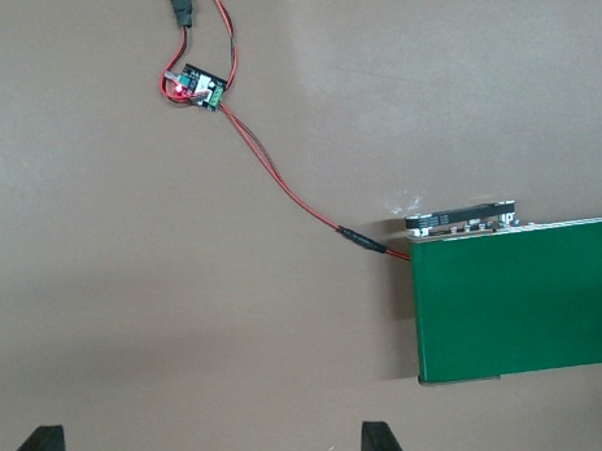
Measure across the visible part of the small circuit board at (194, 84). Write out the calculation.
Real size: about 5.1 cm
Endpoints: (176, 77), (220, 96)
Size in the image = sqrt((220 - 176)^2 + (96 - 77)^2) = 48 px
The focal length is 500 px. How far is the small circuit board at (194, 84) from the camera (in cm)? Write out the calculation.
Distance from the camera = focal length * real size / size in the image = 500 * 5.1 / 48 = 53.1 cm
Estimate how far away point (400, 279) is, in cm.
57.5
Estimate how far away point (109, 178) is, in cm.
56.4
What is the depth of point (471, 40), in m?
0.536
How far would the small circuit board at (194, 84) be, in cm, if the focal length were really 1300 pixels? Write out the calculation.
Distance from the camera = focal length * real size / size in the image = 1300 * 5.1 / 48 = 138.1 cm
